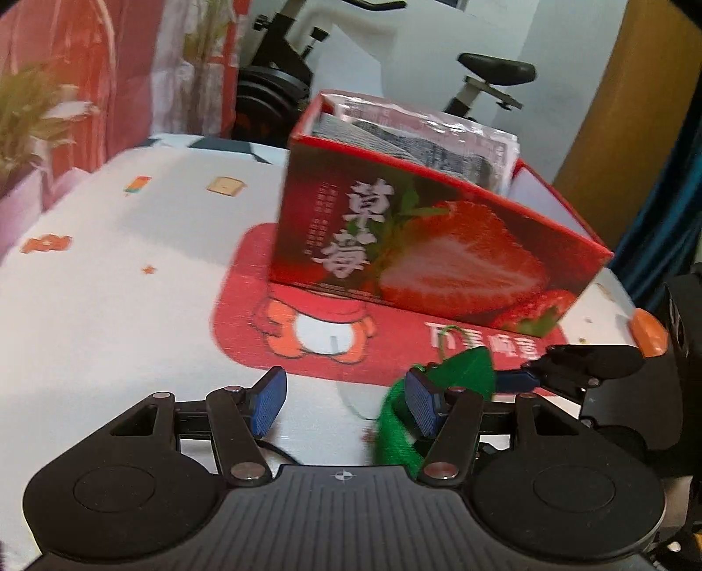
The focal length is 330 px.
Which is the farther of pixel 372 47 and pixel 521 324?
pixel 372 47

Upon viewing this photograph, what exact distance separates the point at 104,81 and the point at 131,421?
17.41 inches

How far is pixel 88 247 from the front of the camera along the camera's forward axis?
0.244 m

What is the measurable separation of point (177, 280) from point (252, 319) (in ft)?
0.251

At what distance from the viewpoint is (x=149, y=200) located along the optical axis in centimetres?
31.8

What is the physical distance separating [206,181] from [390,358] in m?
0.311

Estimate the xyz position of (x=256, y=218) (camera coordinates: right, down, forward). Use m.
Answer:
(-0.096, -0.084, 0.340)

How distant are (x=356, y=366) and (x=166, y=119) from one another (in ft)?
1.834

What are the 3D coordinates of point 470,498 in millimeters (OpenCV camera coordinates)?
(24, 39, 51)

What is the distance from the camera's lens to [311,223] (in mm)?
238

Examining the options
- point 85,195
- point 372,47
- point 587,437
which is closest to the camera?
point 587,437

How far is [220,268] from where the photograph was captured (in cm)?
27.4

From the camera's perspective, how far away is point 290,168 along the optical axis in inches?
8.21

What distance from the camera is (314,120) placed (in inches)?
11.38

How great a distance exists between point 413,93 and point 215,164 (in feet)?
3.126

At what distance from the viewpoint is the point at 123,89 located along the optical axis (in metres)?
0.320

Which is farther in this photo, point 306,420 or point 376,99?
point 376,99

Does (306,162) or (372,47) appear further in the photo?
(372,47)

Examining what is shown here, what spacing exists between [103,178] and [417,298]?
1.371 ft

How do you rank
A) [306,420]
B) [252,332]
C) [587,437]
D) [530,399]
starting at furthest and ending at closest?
[252,332], [306,420], [530,399], [587,437]

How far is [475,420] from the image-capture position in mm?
80

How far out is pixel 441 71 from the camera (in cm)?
98.3

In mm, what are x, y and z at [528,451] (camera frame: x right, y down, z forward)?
(42, 35, 60)
